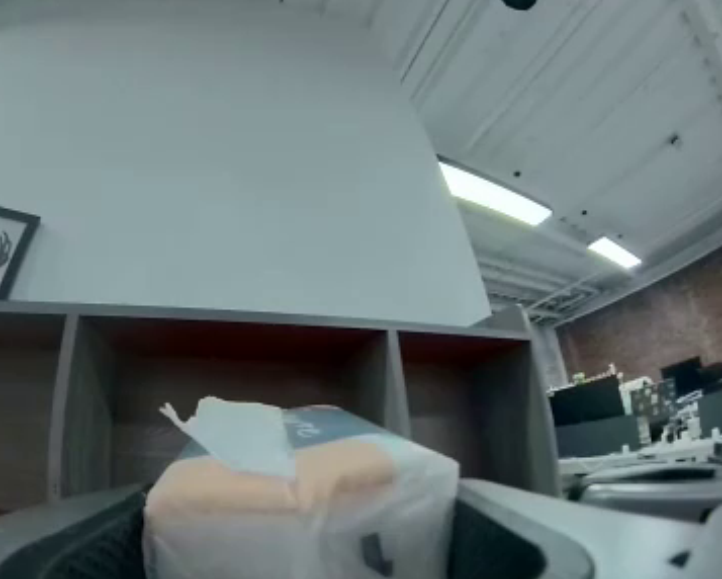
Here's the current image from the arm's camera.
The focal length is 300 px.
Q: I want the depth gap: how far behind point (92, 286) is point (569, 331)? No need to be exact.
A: The depth gap between point (92, 286) and the farther point (569, 331) is 178 inches.
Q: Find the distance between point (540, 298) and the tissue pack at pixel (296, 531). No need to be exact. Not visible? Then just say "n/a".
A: The segment joining point (540, 298) and the tissue pack at pixel (296, 531) has a length of 200 inches.
